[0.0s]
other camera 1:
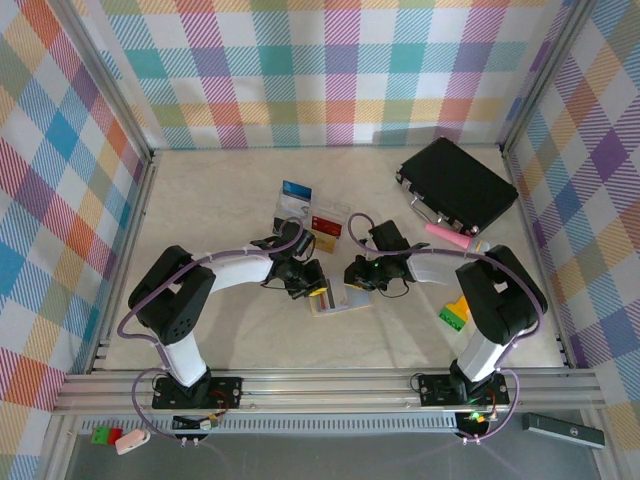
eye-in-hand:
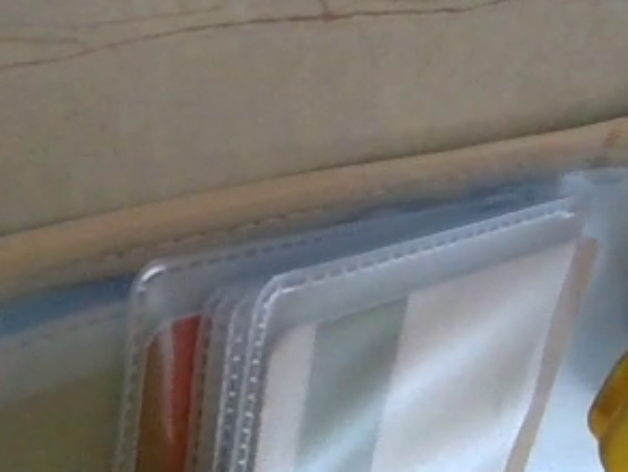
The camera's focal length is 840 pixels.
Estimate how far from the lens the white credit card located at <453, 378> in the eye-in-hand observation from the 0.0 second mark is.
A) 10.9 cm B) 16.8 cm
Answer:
A
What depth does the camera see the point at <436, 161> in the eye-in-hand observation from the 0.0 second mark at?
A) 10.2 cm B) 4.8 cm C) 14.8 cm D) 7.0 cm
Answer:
A
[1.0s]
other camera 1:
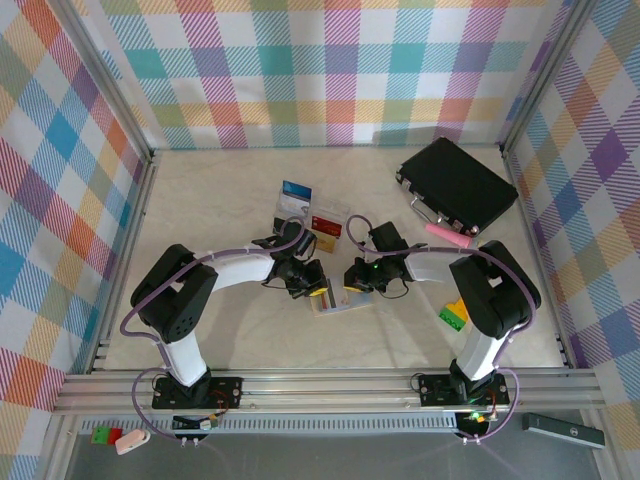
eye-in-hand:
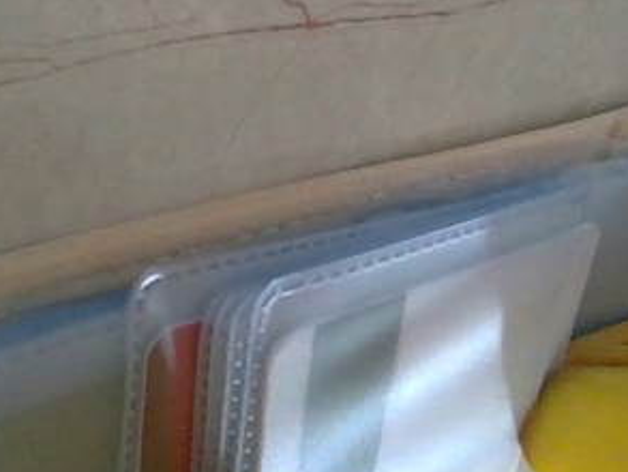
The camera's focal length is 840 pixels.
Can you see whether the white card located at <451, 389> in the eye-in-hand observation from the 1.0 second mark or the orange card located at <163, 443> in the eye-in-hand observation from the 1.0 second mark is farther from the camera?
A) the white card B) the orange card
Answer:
A
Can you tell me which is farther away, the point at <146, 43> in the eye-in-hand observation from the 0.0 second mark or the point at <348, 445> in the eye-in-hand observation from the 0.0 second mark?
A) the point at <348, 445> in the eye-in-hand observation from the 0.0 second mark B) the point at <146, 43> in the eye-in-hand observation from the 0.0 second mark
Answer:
A
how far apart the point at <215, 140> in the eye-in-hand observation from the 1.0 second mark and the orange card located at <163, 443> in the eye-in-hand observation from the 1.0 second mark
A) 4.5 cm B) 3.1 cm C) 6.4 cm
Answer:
B
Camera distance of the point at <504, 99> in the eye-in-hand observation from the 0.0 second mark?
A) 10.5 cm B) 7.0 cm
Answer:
A
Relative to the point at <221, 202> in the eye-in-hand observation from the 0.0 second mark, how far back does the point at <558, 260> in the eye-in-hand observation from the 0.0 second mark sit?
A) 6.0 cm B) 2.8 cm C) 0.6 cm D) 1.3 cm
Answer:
B
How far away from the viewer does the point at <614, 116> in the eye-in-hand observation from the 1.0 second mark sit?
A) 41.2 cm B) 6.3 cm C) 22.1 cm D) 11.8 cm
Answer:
D
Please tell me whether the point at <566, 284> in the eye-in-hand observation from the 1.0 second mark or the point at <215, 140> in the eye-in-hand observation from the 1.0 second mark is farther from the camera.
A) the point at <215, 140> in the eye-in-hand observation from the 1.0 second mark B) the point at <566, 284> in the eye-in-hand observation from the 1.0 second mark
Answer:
B
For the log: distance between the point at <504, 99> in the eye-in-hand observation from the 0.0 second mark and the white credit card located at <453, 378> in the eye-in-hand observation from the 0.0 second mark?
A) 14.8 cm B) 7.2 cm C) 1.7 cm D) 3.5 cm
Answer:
D
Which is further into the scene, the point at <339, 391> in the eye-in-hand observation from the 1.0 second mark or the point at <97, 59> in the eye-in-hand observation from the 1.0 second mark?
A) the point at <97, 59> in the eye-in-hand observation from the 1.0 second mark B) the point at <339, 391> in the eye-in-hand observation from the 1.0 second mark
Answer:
B
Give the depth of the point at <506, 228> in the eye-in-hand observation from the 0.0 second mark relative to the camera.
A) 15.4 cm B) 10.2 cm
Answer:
B
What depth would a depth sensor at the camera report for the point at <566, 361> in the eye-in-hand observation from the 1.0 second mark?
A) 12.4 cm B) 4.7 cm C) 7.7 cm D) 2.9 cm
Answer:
A
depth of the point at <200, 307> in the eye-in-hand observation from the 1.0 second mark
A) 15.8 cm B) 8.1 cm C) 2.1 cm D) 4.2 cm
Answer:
B
